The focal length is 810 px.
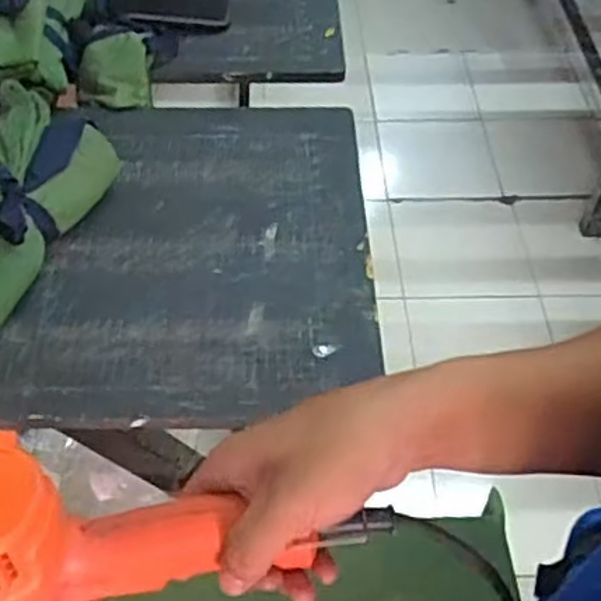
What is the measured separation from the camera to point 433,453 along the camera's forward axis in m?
0.405

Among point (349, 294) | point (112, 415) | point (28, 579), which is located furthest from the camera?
point (349, 294)

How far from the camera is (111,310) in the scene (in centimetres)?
71.4

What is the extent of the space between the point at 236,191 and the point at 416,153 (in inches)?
51.30

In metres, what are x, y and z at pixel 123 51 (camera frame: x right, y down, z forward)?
(-0.205, -0.290, 0.908)

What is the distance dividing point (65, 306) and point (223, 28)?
442 mm

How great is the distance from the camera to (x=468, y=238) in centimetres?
178.6

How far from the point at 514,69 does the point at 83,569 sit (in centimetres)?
197.0

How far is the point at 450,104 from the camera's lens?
205.1 centimetres

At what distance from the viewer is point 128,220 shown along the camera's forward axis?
2.555 feet

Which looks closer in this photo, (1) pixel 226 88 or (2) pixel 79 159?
(2) pixel 79 159

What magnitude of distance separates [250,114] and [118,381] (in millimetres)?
362

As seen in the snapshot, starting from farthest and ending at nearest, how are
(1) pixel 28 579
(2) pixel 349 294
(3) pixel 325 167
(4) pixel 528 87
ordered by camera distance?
(4) pixel 528 87
(3) pixel 325 167
(2) pixel 349 294
(1) pixel 28 579

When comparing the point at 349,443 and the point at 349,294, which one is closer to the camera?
the point at 349,443

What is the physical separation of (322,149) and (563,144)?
1.332m

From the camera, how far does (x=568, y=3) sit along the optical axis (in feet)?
7.454

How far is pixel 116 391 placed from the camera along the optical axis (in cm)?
66.8

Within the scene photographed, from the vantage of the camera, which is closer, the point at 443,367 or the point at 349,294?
the point at 443,367

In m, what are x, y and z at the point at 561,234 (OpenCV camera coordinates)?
(0.572, -0.149, 1.806)

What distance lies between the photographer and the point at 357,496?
0.393 metres

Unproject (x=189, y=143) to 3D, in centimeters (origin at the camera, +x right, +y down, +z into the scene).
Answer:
(-11.8, -16.8, 84.4)

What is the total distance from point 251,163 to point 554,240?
3.730 ft

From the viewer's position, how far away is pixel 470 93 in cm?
206.6
